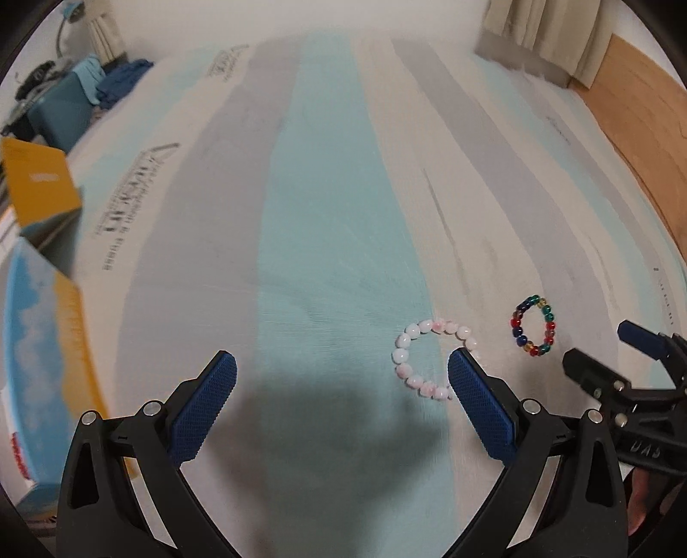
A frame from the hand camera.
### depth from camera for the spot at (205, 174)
About 29.7 cm.

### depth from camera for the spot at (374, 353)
About 19.8 cm.

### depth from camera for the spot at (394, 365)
About 19.4 cm.

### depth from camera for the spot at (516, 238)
About 26.7 cm.

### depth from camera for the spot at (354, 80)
About 46.8 cm.

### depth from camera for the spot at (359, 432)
About 17.1 cm.

